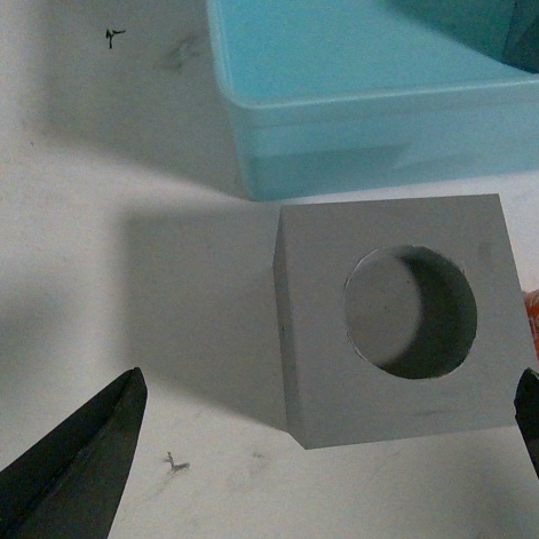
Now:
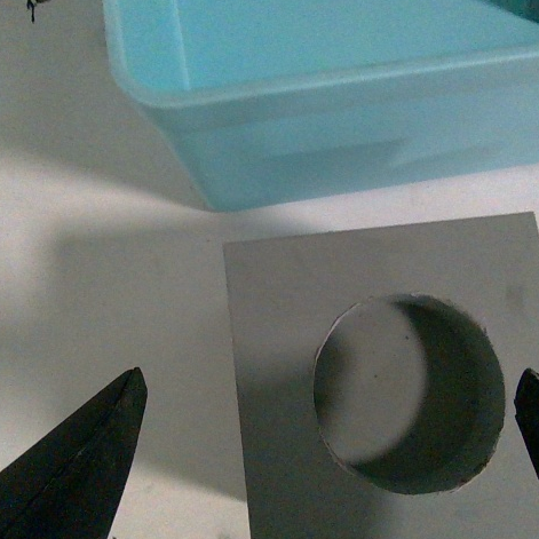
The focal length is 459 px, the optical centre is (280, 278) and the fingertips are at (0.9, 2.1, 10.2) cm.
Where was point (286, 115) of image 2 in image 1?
[327, 119]
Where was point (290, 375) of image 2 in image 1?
[328, 297]
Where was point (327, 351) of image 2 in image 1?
[352, 285]
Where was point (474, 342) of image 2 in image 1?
[455, 282]
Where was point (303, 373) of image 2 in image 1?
[337, 296]
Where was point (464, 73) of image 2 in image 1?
[452, 96]
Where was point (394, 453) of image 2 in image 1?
[399, 360]
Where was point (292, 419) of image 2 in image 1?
[330, 329]
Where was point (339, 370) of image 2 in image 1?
[360, 301]
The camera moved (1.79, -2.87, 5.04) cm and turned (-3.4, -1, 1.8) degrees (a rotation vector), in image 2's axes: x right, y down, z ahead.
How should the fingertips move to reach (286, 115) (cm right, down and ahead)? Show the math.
Same point in image 1: (327, 119)
Lens distortion: small
With the camera's turn undone = (327, 119) rotated by (3.4, 1, -1.8) degrees = (331, 86)
Disparity in x = 331 - 286 = 45 px
Pixels from centre = 331 - 280 = 51 px
Depth = (focal length × move right - pixels from centre × move ahead) / disparity = (459 × 1.79 - 51 × 5.04) / 45 = (821.61 - 257.04) / 45 = 564.57 / 45 = 12.5 cm
Right of the camera = (x - centre x) × depth / focal length = (286 - 280) × 12.5 / 459 = 0.2 cm
Down from the camera = (y - centre y) × depth / focal length = (115 - 278) × 12.5 / 459 = -4.4 cm
Offset = (right, down, depth) - fingertips = (0.2, -4.4, 12.5) - (0.9, 2.1, 10.2) = (-0.7, -6.5, 2.3) cm
Between the fingers? no
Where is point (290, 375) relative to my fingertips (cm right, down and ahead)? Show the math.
Same point in image 1: (328, 297)
Lens distortion: small
With the camera's turn undone = (328, 297) rotated by (3.4, 1, -1.8) degrees = (336, 268)
Disparity in y = 268 - 375 = -107 px
Pixels from centre = 268 - 278 = -10 px
Depth = (focal length × move down - pixels from centre × move ahead) / disparity = (459 × (-2.87) - (-10) × 5.04) / (-107) = (-1317.33 - (-50.4)) / (-107) = -1266.93 / (-107) = 11.8 cm
Right of the camera = (x - centre x) × depth / focal length = (290 - 280) × 11.8 / 459 = 0.3 cm
Down from the camera = (y - centre y) × depth / focal length = (375 - 278) × 11.8 / 459 = 2.5 cm
Offset = (right, down, depth) - fingertips = (0.3, 2.5, 11.8) - (0.9, 2.1, 10.2) = (-0.6, 0.4, 1.6) cm
Between the fingers? maybe
